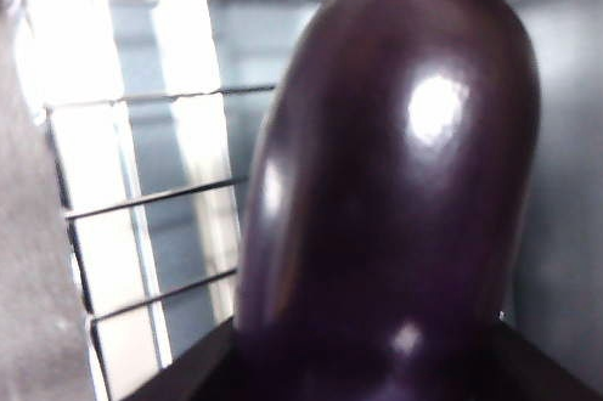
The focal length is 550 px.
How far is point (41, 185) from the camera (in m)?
0.18
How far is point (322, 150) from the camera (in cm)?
8.6
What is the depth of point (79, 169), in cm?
18.5
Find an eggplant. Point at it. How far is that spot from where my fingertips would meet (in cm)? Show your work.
Where the fingertips would meet: pixel (360, 324), depth: about 12.3 cm
Eggplant: pixel (383, 207), depth: about 8.6 cm
Forward = object depth - fingertip depth = 8.6 - 12.3 = -3.7 cm
Right of the fingertips: about 0.3 cm
Down from the fingertips: about -2.7 cm
Straight-line distance = sqrt(forward^2 + right^2 + down^2) = sqrt((-3.7)^2 + 0.3^2 + (-2.7)^2) = 4.6 cm
